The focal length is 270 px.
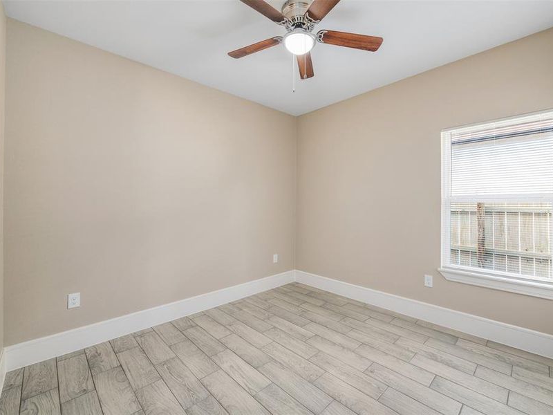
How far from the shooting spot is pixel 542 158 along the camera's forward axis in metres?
2.17

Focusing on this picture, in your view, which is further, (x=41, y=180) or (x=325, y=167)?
(x=325, y=167)

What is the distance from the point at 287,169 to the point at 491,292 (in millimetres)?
2929

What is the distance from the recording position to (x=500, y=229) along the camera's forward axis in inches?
94.8

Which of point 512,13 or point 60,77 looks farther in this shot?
point 60,77

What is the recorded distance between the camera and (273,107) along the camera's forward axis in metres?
3.99

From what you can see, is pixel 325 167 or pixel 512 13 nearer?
pixel 512 13

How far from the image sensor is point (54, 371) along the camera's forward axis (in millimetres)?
2105

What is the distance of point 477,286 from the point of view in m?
2.46

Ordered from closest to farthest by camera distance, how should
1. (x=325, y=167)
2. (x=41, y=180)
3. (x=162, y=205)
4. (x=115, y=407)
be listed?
(x=115, y=407), (x=41, y=180), (x=162, y=205), (x=325, y=167)

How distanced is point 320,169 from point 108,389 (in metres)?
3.31

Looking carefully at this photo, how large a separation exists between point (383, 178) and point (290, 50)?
1884 mm

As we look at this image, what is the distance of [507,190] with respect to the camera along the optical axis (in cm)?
235

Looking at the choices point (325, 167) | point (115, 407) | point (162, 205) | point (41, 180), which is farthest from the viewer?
point (325, 167)

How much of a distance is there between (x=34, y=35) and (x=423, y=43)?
10.6 ft

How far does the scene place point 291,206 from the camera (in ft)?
14.1

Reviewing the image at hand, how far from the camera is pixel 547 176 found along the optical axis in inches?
84.4

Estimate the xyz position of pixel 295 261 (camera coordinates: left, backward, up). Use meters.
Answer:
(-0.32, -4.33, -0.88)

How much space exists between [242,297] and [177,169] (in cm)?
183

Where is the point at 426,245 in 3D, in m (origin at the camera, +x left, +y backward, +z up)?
(-1.62, -2.82, -0.41)

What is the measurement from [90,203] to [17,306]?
924 mm

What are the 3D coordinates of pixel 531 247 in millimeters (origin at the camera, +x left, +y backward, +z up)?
(-2206, -2226, -349)

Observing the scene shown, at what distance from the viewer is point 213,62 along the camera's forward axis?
108 inches
